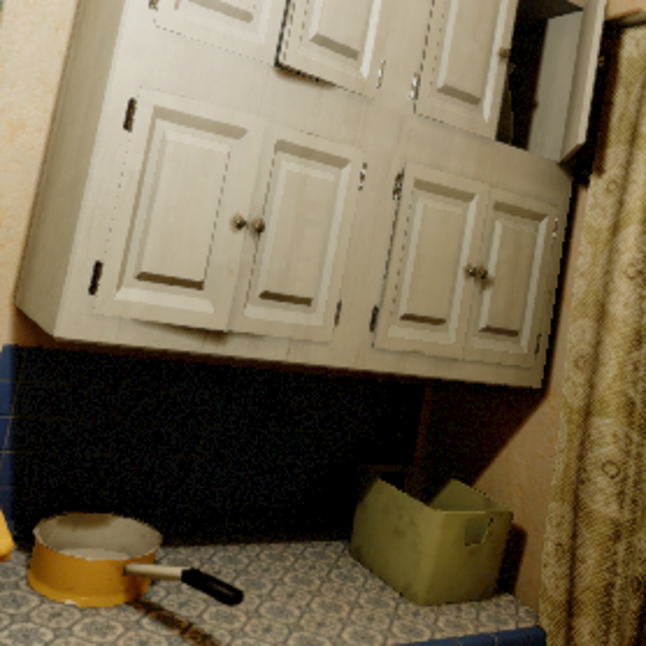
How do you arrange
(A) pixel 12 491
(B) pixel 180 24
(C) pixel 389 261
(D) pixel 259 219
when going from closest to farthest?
(B) pixel 180 24
(D) pixel 259 219
(C) pixel 389 261
(A) pixel 12 491

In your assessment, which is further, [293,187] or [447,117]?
[447,117]

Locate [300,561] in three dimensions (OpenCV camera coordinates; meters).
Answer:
(-0.06, 0.59, 2.07)

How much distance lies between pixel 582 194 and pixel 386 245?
68 cm

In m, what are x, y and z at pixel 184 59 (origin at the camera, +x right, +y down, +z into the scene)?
(-0.27, -0.53, 1.41)

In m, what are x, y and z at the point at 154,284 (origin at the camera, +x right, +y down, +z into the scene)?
(-0.33, -0.09, 1.46)

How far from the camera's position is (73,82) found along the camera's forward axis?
163cm

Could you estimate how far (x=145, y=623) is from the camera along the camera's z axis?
1605 mm

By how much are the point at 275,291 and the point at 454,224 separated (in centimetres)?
51

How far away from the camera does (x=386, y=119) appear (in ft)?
5.51

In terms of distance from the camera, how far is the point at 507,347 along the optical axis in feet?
6.50

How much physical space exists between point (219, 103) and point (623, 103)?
105cm

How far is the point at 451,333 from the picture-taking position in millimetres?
1864

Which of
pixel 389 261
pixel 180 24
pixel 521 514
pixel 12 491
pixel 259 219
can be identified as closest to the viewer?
pixel 180 24

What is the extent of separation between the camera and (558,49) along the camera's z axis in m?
2.03

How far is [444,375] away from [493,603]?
61 centimetres

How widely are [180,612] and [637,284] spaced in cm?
125

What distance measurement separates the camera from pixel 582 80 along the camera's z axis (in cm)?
179

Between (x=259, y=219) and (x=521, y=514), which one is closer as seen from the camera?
(x=259, y=219)

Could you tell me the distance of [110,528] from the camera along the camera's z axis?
1876mm

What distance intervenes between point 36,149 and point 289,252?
69cm

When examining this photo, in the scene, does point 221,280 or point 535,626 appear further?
point 535,626

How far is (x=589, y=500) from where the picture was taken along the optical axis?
1.84 m
